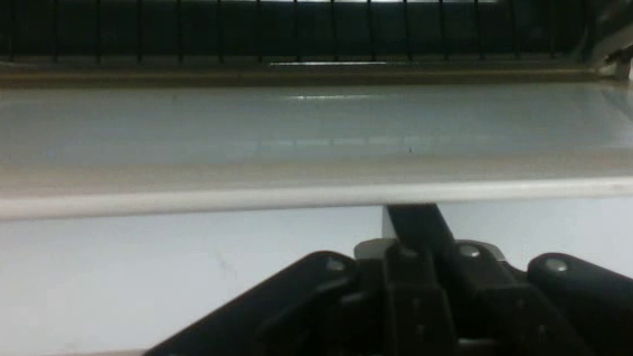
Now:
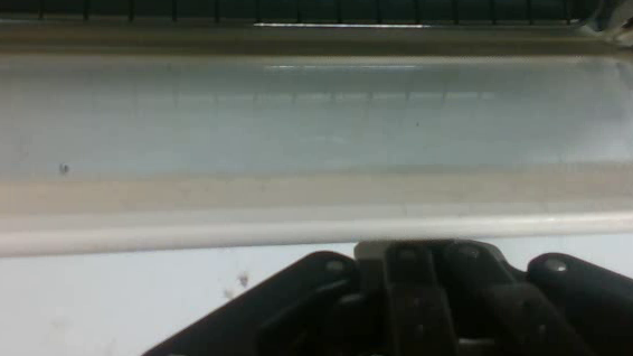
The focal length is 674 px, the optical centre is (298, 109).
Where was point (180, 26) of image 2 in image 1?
[186, 63]
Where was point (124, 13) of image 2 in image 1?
[133, 52]
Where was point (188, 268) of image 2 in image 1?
[196, 292]
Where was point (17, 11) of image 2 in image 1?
[32, 52]
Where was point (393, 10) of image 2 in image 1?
[387, 44]
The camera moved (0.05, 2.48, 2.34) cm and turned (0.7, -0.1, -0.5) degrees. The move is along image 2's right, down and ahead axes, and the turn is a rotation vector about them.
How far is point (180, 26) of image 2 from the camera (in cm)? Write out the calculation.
Match in image 1: (186, 63)
Lens distortion: small
With the camera's turn undone = (186, 63) rotated by (-0.7, 0.1, 0.5) degrees = (188, 70)
Parallax in y = 70 - 26 = 44 px
Pixels from centre = 70 - 109 = -39 px
Depth = (focal length * move down - pixels from centre * move ahead) / parallax = (674 * 2.48 - (-39) * 2.34) / 44 = (1671.52 - (-91.26)) / 44 = 1762.78 / 44 = 40.1 cm
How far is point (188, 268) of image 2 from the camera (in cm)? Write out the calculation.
Match in image 1: (196, 292)
Lens distortion: small
With the camera's turn undone = (196, 292) rotated by (-0.7, 0.1, 0.5) degrees = (195, 300)
Parallax in y = 300 - 268 = 32 px
Pixels from centre = 300 - 109 = 191 px
Depth = (focal length * move down - pixels from centre * move ahead) / parallax = (674 * 2.48 - 191 * 2.34) / 32 = (1671.52 - 446.94) / 32 = 1224.58 / 32 = 38.3 cm
